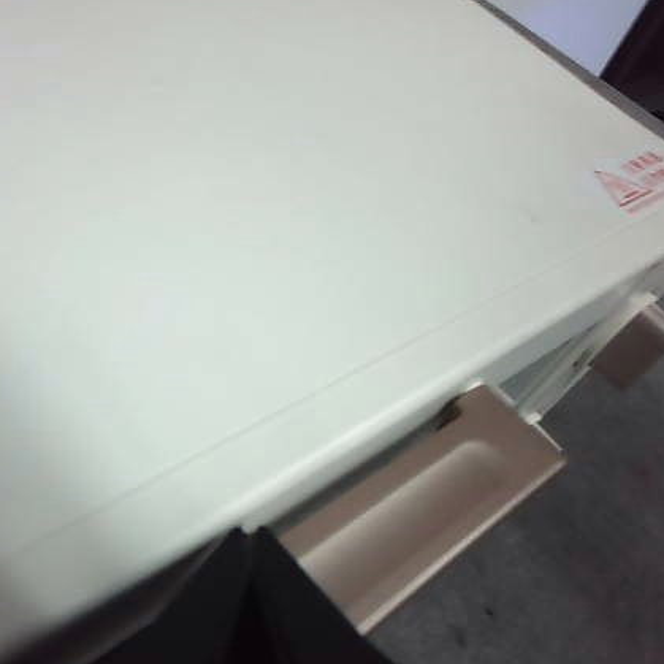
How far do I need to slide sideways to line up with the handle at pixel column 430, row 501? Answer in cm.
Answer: Right 3.6 cm.
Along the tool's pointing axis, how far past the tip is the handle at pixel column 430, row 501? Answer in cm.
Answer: 2.4 cm.
